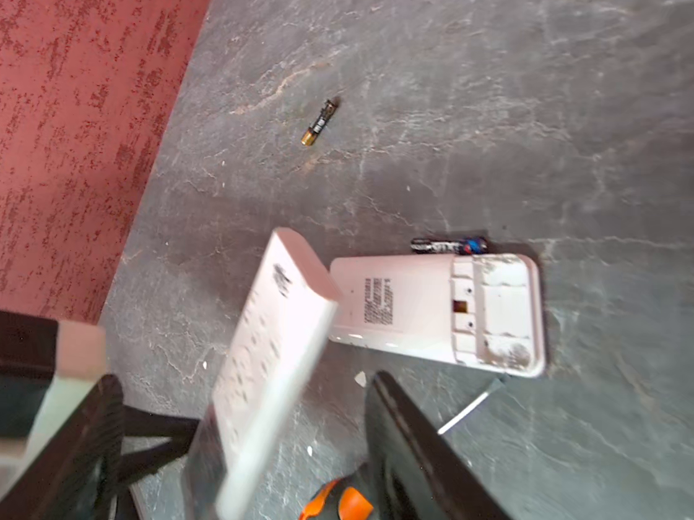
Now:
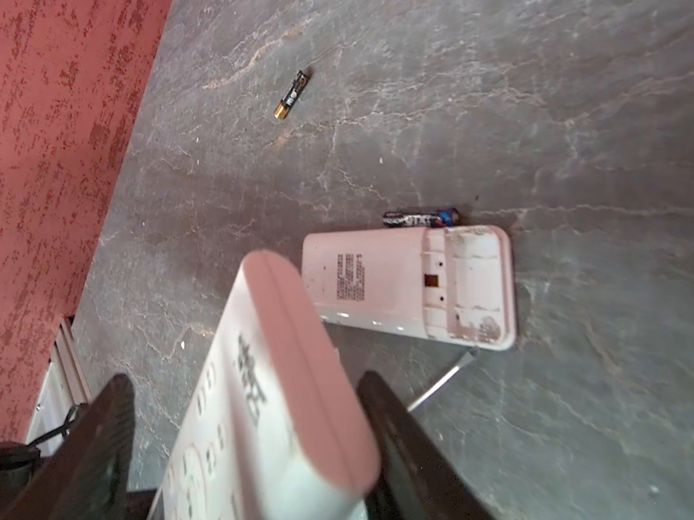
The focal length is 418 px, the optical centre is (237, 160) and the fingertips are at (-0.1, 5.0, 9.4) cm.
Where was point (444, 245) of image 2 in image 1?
[472, 272]
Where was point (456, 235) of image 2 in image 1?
[485, 263]
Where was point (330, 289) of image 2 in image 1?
[358, 312]
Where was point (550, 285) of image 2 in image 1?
[579, 314]
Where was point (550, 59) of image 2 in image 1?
[576, 96]
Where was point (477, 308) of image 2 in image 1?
[506, 335]
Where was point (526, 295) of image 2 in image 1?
[555, 324]
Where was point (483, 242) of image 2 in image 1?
[512, 270]
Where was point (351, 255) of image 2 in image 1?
[379, 279]
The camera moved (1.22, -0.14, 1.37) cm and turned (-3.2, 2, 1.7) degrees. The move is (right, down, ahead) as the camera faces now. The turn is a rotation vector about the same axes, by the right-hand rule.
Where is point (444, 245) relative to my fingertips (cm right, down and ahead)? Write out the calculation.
Match in image 1: (472, 272)
Lens distortion: small
With the camera's turn undone = (472, 272) rotated by (3.2, -2, -1.7) degrees = (453, 239)
Parallax in x = 453 - 444 = 9 px, too small to triangulate
Depth by eye ≈ 21.5 cm
Right of the camera ≈ 10.6 cm
Down from the camera ≈ 4.1 cm
Offset = (right, down, depth) - fingertips = (10.6, 4.1, 21.5) - (-0.1, 5.0, 9.4) = (10.7, -0.9, 12.1) cm
Between the fingers? no
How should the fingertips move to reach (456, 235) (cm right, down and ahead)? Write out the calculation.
Match in image 1: (485, 263)
Lens distortion: small
With the camera's turn undone = (485, 263) rotated by (3.2, -2, -1.7) degrees = (465, 230)
Parallax in x = 465 - 456 = 9 px, too small to triangulate
Depth by eye ≈ 21.2 cm
Right of the camera ≈ 11.1 cm
Down from the camera ≈ 3.6 cm
Offset = (right, down, depth) - fingertips = (11.1, 3.6, 21.2) - (-0.1, 5.0, 9.4) = (11.2, -1.4, 11.8) cm
Between the fingers? no
